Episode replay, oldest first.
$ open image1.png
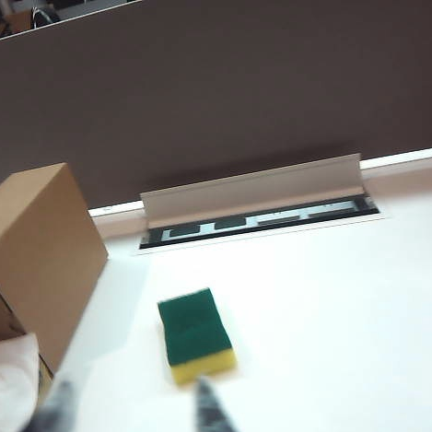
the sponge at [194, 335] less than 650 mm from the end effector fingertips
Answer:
yes
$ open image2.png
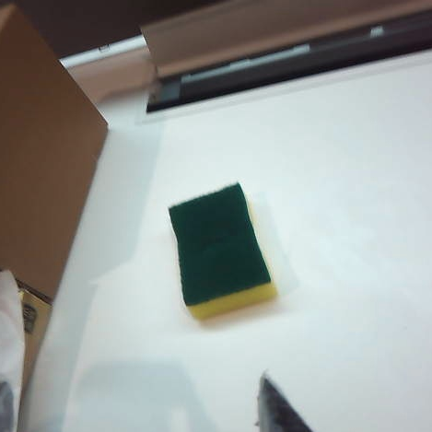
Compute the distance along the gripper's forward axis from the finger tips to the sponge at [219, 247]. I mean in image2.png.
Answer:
221 mm
